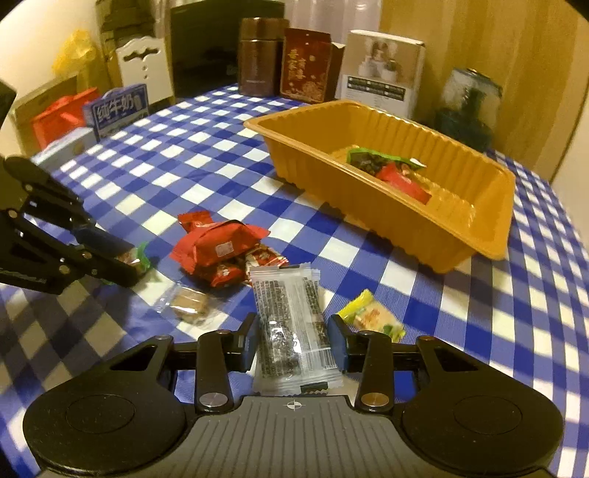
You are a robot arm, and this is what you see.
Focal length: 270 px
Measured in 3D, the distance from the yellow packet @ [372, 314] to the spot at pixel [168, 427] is 155 mm.
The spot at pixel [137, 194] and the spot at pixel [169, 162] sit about 75 mm from each other.
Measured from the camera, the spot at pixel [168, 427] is 45 mm away.
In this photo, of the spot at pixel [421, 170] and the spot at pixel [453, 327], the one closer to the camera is the spot at pixel [453, 327].
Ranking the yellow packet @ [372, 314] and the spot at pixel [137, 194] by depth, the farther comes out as the spot at pixel [137, 194].
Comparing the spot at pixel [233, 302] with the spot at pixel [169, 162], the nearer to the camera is the spot at pixel [233, 302].
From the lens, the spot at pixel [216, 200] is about 275 mm away.
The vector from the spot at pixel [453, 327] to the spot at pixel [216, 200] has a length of 251 mm.
